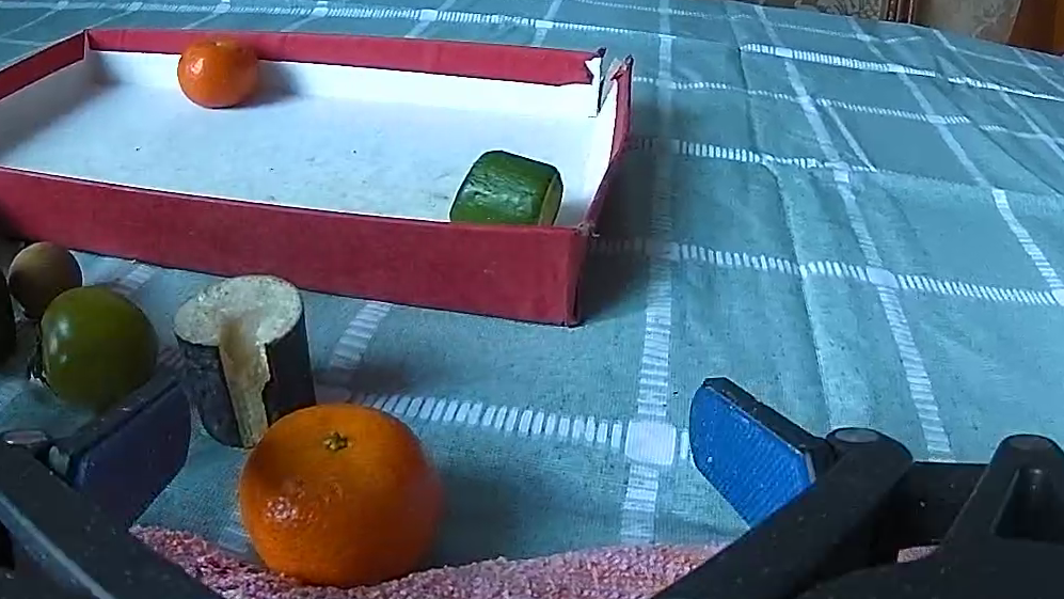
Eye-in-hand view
The camera sees the pink towel at (x=556, y=572) at a depth of 0.148 m.
The breadth of the tangerine at (x=218, y=73) is about 0.044 m.
The nearer to the camera, of the red shallow box at (x=279, y=232) and the tangerine at (x=218, y=73), is the red shallow box.
The estimated depth of the worktop at (x=928, y=179) from the camera is 0.348 m.
Measured point to point, the worktop at (x=928, y=179) and the tangerine at (x=218, y=73) are 0.370 m apart.
